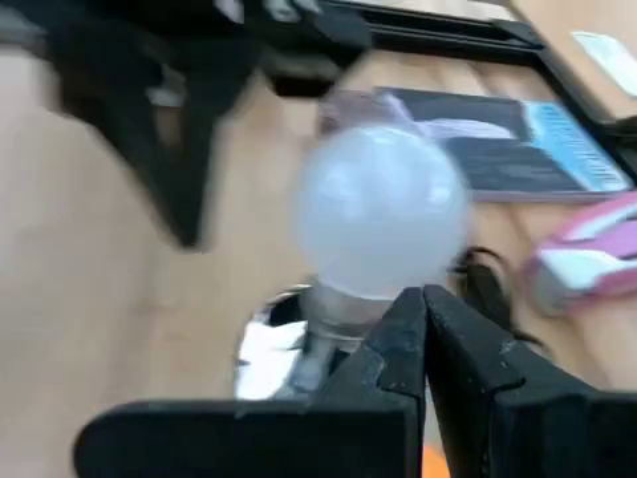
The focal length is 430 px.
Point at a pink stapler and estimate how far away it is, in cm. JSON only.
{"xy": [611, 254], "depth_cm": 30.1}
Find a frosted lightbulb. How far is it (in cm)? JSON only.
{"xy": [353, 223], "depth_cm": 12.2}
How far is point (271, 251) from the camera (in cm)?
27.4
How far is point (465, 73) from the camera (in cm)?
49.0
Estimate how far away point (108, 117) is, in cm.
16.4
